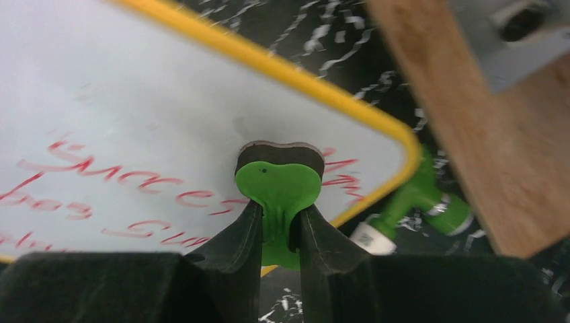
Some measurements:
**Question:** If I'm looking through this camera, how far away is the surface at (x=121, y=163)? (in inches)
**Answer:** Maybe 5.3 inches.

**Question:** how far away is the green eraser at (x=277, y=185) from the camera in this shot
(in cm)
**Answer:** It's about 12.3 centimetres away.

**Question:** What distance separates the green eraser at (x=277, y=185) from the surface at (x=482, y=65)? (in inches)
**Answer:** ~10.3 inches

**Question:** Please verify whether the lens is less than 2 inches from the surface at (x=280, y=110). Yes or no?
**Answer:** No

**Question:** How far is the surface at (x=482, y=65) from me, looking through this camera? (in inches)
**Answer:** Roughly 10.8 inches.

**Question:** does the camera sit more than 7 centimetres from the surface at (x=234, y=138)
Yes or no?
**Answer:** Yes

